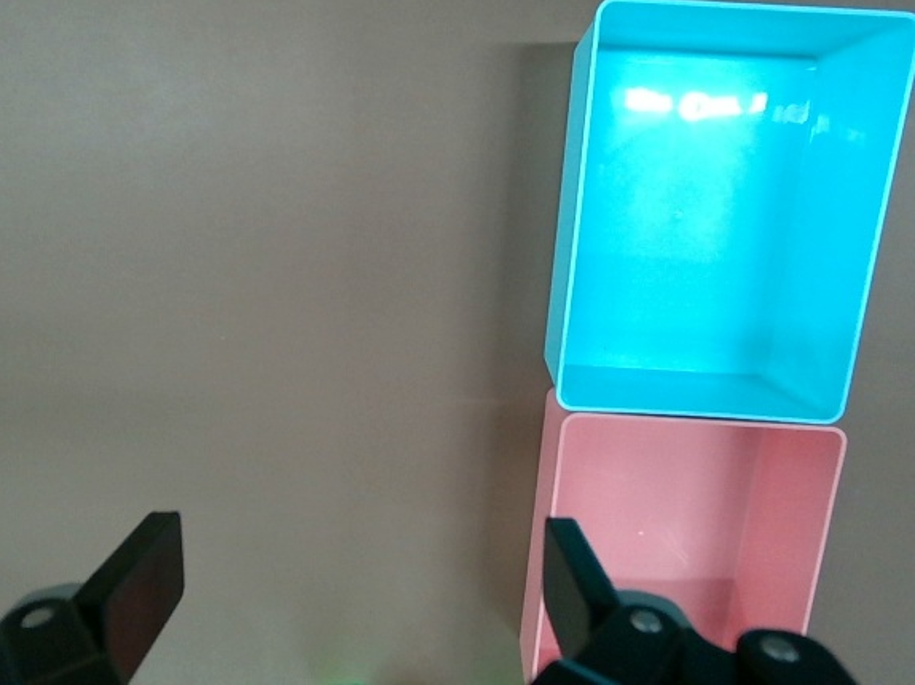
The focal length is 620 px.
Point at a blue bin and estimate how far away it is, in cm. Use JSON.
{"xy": [732, 144], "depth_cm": 56.4}
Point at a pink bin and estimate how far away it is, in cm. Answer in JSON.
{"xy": [703, 513], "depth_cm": 63.2}
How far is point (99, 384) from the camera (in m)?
0.615
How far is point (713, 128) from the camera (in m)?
0.561
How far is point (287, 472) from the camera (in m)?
0.630
